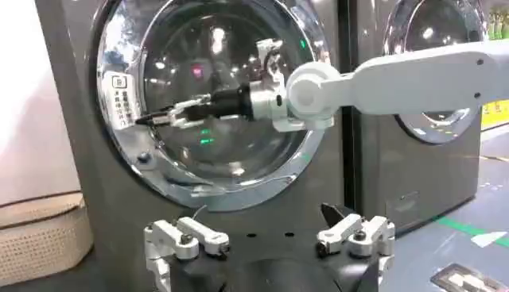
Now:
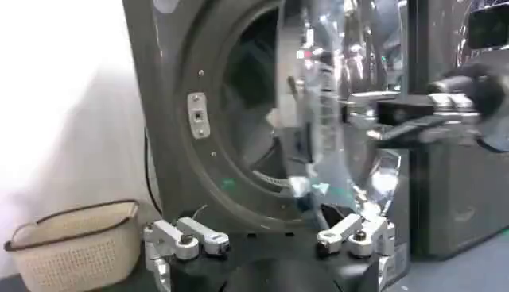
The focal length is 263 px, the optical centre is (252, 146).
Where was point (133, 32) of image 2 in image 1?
[42, 15]
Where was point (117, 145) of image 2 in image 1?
hidden
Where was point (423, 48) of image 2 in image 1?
[354, 42]
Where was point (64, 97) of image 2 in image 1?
[18, 86]
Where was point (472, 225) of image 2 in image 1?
[405, 213]
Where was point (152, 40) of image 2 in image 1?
[61, 23]
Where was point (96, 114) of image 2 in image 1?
[53, 104]
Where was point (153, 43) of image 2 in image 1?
[62, 26]
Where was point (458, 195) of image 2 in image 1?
[391, 185]
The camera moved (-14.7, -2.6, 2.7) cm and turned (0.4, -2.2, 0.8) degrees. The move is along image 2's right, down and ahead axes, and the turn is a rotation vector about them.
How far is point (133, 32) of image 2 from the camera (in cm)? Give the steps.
Same point in image 1: (42, 15)
Lens distortion: small
Without the rotation = (42, 15) rotated by (-0.4, 2.2, -0.8) degrees = (57, 24)
Disparity in x = 57 - 133 = -76 px
Pixels from centre = 57 - 252 = -195 px
Depth = (focal length * move right - pixels from centre * move ahead) / disparity = (263 * (-14.7) - (-195) * 2.7) / (-76) = (-3866.1 - (-526.5)) / (-76) = -3339.6 / (-76) = 43.9 cm
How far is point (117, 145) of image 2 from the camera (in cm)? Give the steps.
Same point in image 1: hidden, so can't triangulate
Estimated depth: about 122.8 cm
